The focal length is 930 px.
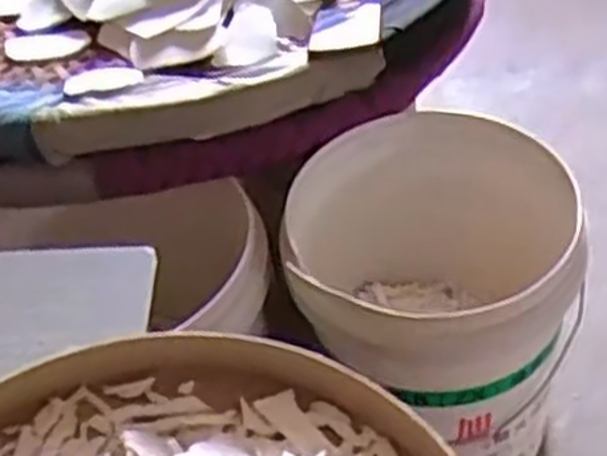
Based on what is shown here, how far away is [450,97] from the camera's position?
1.499 meters

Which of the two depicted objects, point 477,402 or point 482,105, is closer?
point 477,402

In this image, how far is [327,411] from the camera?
54.2cm

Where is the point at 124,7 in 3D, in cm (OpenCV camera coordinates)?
(-19.9, -24.7, 105.7)

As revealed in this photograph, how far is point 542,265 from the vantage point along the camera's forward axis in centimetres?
107.6

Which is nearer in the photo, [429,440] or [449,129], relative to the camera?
[429,440]

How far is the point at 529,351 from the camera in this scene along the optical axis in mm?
837

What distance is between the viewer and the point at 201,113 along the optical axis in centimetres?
92.3

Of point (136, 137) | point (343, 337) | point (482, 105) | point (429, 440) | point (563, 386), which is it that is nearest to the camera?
point (429, 440)

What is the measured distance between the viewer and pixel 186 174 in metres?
0.959

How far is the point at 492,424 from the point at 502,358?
0.117 m

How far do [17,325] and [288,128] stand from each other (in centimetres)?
42.9

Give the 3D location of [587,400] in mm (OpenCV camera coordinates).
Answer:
(330, 201, 1073)

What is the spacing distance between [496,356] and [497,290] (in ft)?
0.921

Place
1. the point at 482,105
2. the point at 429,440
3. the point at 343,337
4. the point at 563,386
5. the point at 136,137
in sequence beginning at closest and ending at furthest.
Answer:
the point at 429,440
the point at 343,337
the point at 136,137
the point at 563,386
the point at 482,105

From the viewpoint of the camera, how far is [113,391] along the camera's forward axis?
0.543m

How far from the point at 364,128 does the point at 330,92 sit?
0.171ft

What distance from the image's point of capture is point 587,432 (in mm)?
1049

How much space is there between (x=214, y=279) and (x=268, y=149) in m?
0.181

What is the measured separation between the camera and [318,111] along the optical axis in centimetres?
95.8

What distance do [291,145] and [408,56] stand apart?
155mm

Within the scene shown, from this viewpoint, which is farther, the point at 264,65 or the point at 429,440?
the point at 264,65

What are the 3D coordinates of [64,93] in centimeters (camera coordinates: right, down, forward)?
(-24.1, -13.8, 97.4)
